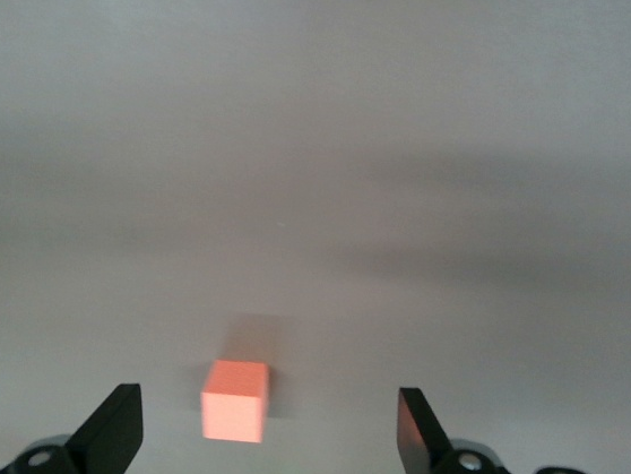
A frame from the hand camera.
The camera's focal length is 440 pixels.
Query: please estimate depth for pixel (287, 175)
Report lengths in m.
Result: 0.432 meters
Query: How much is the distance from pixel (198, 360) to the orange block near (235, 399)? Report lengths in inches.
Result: 3.1 inches
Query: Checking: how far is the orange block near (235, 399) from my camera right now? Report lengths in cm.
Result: 46.3 centimeters
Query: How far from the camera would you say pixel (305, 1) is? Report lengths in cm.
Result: 37.6 centimeters
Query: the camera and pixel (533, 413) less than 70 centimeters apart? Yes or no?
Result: Yes
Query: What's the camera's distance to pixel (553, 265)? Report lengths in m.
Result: 0.462 meters
